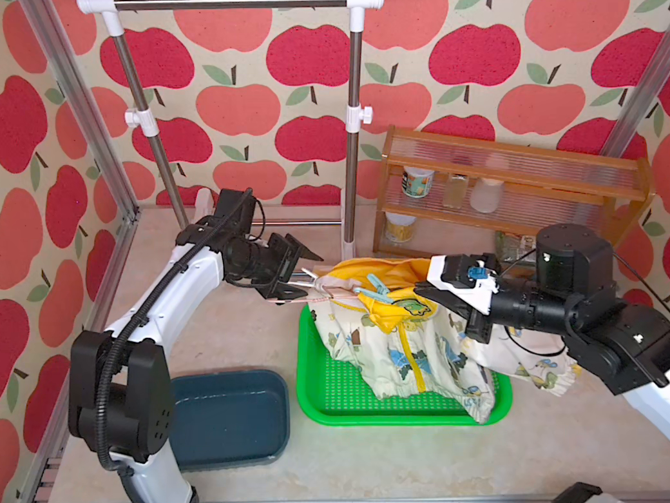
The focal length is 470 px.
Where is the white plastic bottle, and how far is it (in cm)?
(486, 193), 100.8 cm
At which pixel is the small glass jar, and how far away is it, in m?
(456, 182), 0.970 m
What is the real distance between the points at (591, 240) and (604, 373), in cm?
13.1
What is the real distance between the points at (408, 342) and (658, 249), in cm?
58.2
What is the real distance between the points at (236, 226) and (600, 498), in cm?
64.1
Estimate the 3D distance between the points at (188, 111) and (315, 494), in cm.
83.2
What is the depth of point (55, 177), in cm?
94.5
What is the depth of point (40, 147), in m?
0.900
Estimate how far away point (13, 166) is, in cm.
80.8
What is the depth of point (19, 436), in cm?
83.7
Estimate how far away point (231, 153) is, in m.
1.147
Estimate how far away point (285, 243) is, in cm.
77.6
